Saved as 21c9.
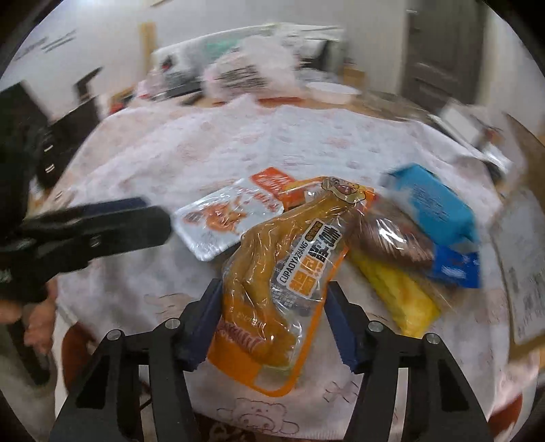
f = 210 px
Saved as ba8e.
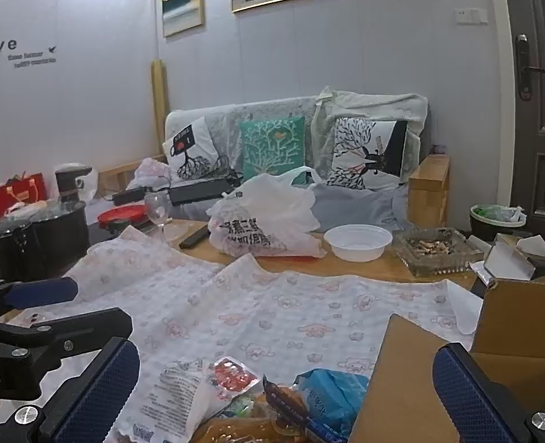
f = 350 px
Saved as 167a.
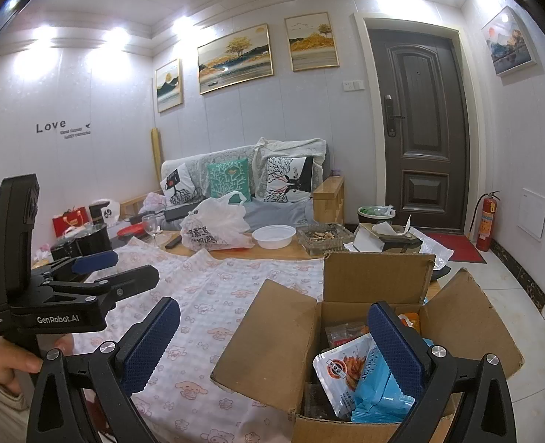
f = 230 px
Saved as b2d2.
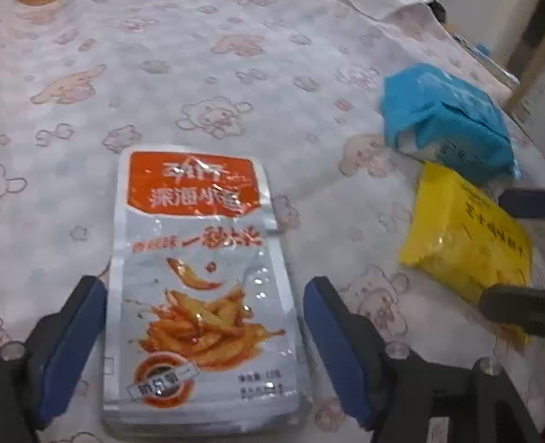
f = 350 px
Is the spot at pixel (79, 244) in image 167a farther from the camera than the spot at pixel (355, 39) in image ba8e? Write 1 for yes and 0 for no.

0

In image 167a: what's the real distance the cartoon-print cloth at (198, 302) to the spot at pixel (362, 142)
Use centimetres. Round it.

Roughly 172 centimetres

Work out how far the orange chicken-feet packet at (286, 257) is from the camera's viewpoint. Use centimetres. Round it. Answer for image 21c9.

Roughly 12 centimetres

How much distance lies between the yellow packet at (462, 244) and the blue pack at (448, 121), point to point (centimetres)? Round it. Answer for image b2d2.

Roughly 7 centimetres

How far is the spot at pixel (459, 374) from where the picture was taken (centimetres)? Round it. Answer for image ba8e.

Roughly 9 centimetres

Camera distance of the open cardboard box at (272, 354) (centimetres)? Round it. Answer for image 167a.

Roughly 18 centimetres

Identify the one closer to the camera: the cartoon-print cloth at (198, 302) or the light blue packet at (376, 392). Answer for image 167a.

The light blue packet

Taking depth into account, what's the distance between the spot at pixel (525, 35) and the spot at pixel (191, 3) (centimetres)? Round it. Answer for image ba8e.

Roughly 221 centimetres

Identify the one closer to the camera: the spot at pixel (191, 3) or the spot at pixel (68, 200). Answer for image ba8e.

The spot at pixel (68, 200)

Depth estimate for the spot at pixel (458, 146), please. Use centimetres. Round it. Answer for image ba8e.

Roughly 164 centimetres

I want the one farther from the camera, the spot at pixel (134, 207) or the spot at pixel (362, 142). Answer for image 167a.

The spot at pixel (134, 207)

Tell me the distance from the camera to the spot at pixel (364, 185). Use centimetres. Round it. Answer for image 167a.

Roughly 178 centimetres

